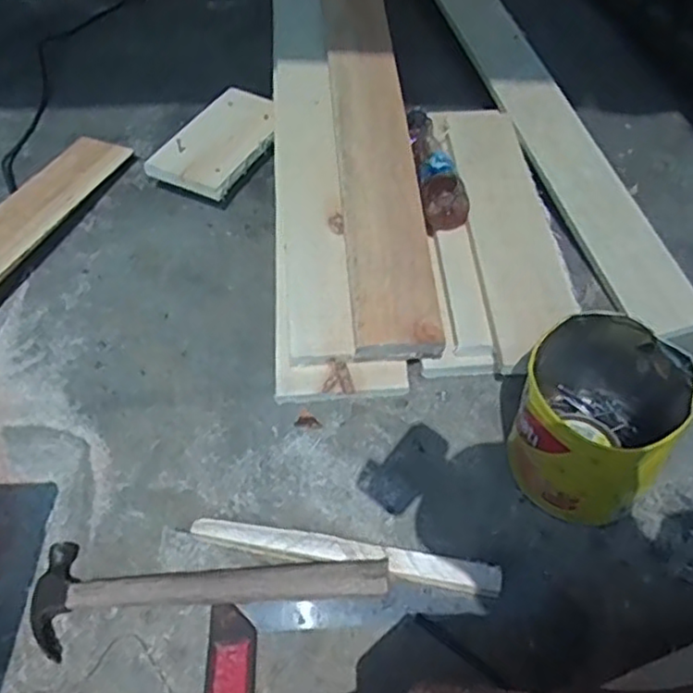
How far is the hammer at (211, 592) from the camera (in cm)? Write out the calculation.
Edges: (33, 637), (388, 561)
Physical span across the view ~ 32.8 cm
Span in the image = sqrt((388 - 33)**2 + (637 - 561)**2) = 363 px
Focal length ~ 680 px
Depth = focal length * physical span / span in the image = 680 * 32.8 / 363 = 61.4 cm
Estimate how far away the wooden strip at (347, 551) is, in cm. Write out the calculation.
Edges: (191, 526), (502, 584)
Physical span across the view ~ 30.3 cm
Span in the image = sqrt((502 - 191)**2 + (584 - 526)**2) = 316 px
Depth = focal length * physical span / span in the image = 680 * 30.3 / 316 = 65.2 cm
